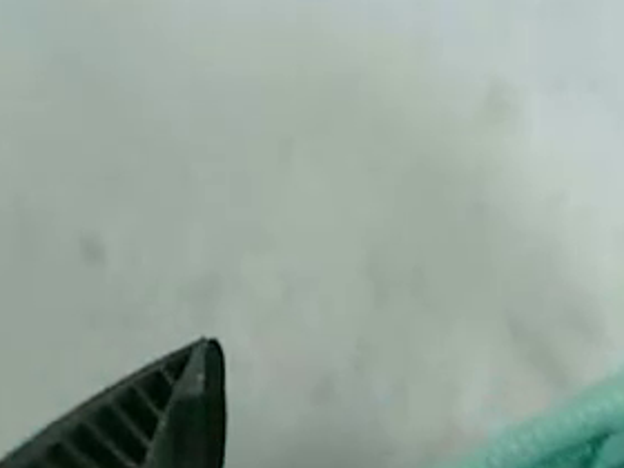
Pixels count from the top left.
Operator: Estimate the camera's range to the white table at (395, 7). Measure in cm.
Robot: Maybe 35.7 cm.
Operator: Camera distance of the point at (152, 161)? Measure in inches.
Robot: It's roughly 14.1 in from the lens.
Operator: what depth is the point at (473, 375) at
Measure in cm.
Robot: Depth: 32.5 cm.
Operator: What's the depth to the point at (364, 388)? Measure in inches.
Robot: It's 13.0 in away.
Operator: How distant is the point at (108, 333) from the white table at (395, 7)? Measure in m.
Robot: Roughly 0.153 m.
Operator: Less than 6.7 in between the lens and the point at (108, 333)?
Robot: nope
